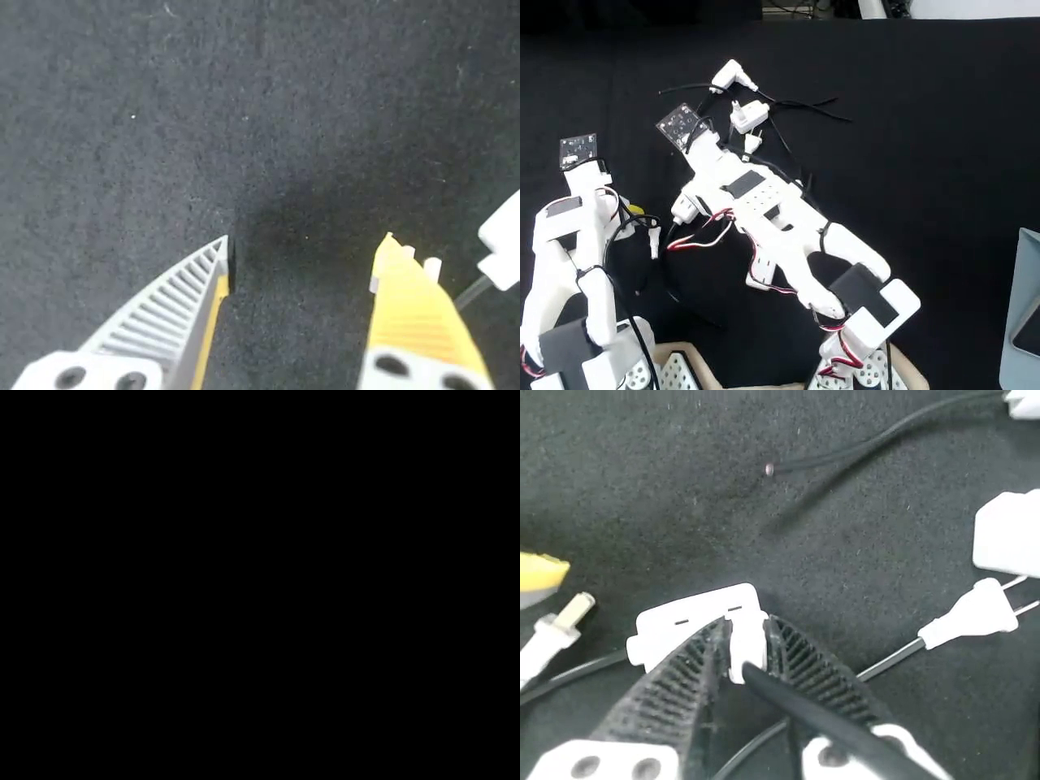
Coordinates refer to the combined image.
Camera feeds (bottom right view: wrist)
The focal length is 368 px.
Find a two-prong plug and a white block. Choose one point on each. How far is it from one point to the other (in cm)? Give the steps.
Two-prong plug: pixel (971, 617), depth ≈ 16.1 cm
White block: pixel (1008, 536), depth ≈ 15.9 cm
Difference across the image ≈ 3.8 cm
Depth difference = 16.1 − 15.9 = 0.2 cm
Straight-line distance = √(difference across the image² + depth difference²) = √(3.8² + 0.2²) = 3.8 cm
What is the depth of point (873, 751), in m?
0.073
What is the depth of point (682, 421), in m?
0.174
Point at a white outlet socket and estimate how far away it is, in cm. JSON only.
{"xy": [682, 630], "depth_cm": 14.8}
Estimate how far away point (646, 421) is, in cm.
17.3
